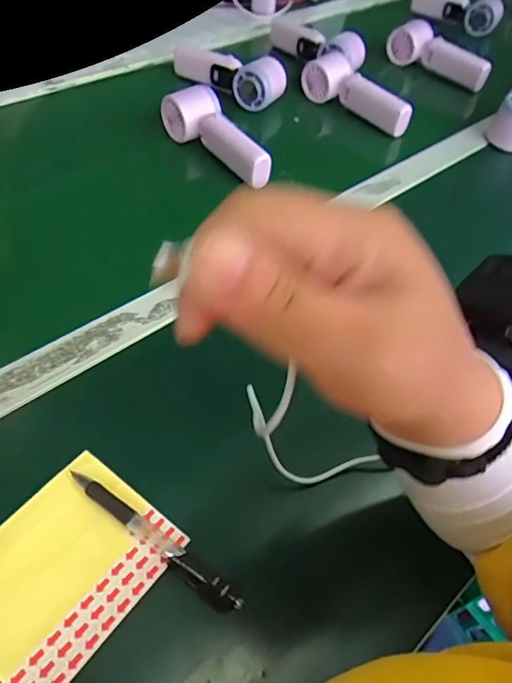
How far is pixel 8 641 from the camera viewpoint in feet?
0.953

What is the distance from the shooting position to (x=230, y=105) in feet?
2.410

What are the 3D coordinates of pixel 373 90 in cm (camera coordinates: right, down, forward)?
(15.9, -33.8, 69.0)

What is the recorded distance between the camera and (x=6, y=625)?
0.295 meters

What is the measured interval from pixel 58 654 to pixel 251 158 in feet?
1.581

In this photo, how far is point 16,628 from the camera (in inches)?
11.62

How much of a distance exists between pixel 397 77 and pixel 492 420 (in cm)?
85.1

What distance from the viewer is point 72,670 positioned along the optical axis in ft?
0.935

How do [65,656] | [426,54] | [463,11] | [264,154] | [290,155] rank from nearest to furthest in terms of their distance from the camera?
[65,656], [264,154], [290,155], [426,54], [463,11]

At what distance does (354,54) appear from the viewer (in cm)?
77.8

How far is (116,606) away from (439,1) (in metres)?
1.175

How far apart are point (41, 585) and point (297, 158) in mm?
658

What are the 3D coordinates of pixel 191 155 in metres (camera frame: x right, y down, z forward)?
(-0.082, -0.236, 0.651)

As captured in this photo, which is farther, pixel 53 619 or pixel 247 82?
pixel 247 82

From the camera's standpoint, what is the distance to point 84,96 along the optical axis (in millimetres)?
685

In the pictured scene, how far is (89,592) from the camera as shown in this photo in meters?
0.310

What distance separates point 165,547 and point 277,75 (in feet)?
2.059

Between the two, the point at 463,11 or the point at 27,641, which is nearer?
the point at 27,641

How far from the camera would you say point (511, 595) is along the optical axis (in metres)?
0.261

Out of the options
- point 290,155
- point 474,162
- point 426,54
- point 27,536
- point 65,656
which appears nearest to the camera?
point 65,656

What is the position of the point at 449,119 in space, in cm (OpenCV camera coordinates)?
(32.4, -37.1, 85.6)

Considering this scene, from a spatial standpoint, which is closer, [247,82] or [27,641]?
[27,641]

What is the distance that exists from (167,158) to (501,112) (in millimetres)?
458
